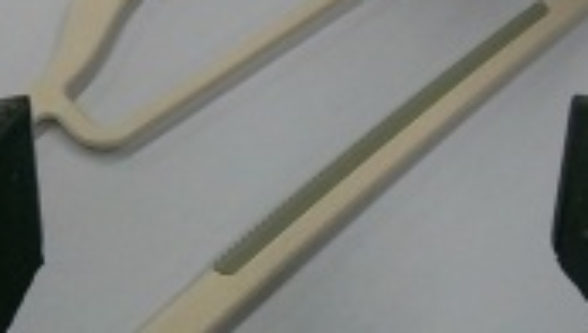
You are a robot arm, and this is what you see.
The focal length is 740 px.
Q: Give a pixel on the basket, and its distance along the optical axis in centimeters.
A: I can't find the basket in this picture.
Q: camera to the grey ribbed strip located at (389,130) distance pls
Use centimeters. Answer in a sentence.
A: The camera's distance to the grey ribbed strip located at (389,130) comes out to 22.3 cm.
